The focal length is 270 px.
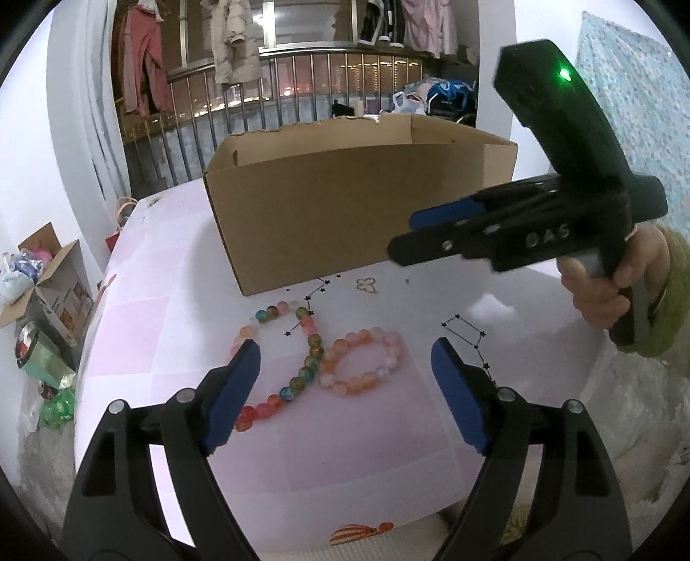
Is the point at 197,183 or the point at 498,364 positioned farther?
the point at 197,183

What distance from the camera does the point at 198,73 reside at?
140.2 cm

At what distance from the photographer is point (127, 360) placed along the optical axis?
162 millimetres

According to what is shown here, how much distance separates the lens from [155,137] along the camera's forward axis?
1.612 meters

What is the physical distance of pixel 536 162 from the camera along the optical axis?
1.155 m

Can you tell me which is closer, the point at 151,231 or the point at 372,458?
the point at 372,458

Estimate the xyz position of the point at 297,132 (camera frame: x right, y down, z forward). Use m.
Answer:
(-0.071, -0.205, 0.336)

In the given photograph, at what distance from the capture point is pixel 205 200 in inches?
16.39

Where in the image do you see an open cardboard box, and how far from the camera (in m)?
(345, 207), 0.198 m

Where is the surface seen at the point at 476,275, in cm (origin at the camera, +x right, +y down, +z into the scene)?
(12.5, 0.0, 23.5)

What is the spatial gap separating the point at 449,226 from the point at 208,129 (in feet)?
7.898

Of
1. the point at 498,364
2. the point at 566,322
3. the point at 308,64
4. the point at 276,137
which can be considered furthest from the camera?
the point at 308,64

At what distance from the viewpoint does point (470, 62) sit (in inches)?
54.83

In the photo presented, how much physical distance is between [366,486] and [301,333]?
11.7 cm

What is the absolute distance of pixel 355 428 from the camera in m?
0.136

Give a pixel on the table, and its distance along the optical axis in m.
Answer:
(173, 302), 0.219 m

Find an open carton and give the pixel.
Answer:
[48, 268]

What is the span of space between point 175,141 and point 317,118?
128.7cm

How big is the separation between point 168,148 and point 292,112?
3.782ft

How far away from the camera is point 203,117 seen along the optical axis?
1702 mm
